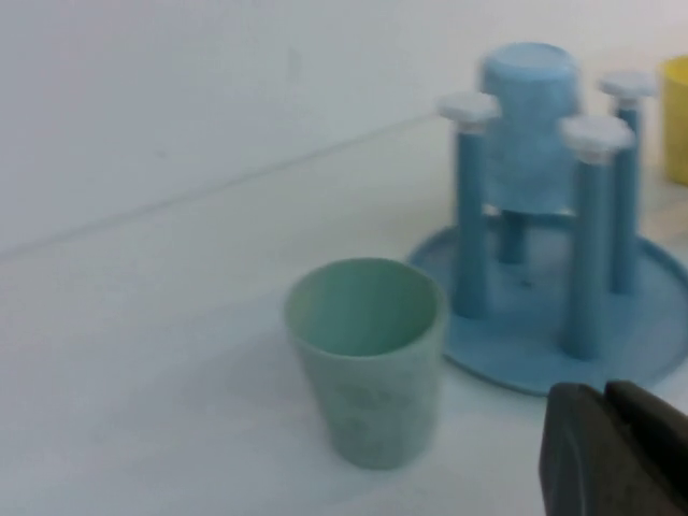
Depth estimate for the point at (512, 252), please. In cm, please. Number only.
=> 46.9
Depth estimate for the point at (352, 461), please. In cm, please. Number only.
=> 33.6
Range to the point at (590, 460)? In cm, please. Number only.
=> 8.5
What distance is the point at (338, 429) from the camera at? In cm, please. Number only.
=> 32.0
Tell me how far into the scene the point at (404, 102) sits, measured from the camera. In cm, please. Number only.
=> 70.4
